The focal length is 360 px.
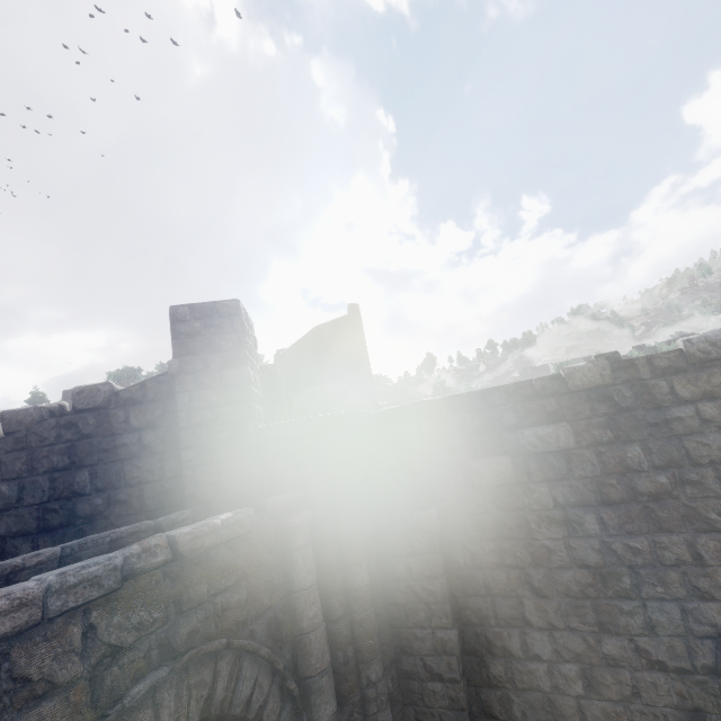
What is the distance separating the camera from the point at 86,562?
292 centimetres

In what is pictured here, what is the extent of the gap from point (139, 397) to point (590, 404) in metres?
7.65

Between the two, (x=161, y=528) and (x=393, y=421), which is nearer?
(x=161, y=528)

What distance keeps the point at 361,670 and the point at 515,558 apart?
113 inches

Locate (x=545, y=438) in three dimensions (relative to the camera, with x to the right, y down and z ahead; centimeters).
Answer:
(285, 120, 555)

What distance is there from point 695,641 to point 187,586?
6.19m

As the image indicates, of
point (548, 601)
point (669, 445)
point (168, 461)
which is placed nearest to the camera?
point (669, 445)

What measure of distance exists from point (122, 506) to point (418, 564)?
516 cm

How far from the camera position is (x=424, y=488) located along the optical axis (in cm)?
611

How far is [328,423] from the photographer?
19.3 ft

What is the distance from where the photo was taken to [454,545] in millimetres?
6043

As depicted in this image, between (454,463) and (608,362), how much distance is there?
9.77ft

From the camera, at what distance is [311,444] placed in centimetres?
584

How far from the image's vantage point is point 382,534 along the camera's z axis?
6312 millimetres

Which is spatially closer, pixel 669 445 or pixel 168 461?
pixel 669 445

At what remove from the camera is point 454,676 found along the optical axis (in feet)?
18.0

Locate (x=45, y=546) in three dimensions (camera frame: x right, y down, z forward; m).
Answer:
(-5.24, 3.11, 6.00)

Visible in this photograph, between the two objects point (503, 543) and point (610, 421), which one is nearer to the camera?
point (610, 421)

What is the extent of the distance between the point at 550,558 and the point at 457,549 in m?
1.38

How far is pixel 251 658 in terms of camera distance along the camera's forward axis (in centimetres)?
403

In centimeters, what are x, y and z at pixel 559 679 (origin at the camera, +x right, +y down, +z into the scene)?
(285, 457, 516)

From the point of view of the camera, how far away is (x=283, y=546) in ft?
16.4

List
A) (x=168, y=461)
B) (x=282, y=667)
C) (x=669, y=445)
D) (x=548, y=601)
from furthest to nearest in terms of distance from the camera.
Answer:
(x=168, y=461) → (x=548, y=601) → (x=669, y=445) → (x=282, y=667)
